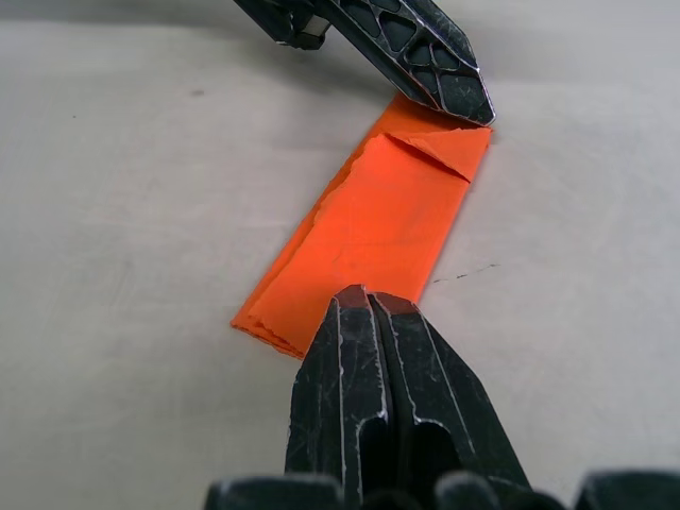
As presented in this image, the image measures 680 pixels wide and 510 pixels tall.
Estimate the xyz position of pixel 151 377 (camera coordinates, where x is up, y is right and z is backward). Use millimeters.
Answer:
(-30, -46, -100)

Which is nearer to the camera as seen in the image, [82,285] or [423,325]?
[423,325]

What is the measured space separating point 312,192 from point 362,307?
0.063 metres

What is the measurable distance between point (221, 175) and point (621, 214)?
13.0 centimetres

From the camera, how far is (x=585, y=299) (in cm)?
11.6

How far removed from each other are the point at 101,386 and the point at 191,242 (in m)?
0.044

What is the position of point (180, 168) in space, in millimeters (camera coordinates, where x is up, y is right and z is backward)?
(28, -53, -136)

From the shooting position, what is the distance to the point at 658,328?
4.40 inches

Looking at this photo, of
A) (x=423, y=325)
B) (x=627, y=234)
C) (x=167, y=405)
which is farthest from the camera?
(x=627, y=234)

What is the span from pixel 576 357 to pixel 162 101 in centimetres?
15.9

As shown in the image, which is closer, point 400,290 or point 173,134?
point 400,290

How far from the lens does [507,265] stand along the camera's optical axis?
0.398 feet

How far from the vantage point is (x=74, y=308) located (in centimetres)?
10.8

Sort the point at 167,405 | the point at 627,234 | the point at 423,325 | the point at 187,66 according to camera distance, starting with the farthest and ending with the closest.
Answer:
the point at 187,66 > the point at 627,234 > the point at 167,405 > the point at 423,325

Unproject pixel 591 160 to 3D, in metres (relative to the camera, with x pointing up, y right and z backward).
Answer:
(0.032, 0.088, -0.145)

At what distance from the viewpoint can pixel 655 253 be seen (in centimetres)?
12.5

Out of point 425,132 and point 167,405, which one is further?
point 425,132

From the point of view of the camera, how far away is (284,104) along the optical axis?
0.155 m

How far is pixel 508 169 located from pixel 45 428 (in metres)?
0.149

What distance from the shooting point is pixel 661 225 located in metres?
0.131

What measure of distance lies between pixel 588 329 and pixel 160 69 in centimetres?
17.3

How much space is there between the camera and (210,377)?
101 millimetres

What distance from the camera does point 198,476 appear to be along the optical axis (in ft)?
0.290
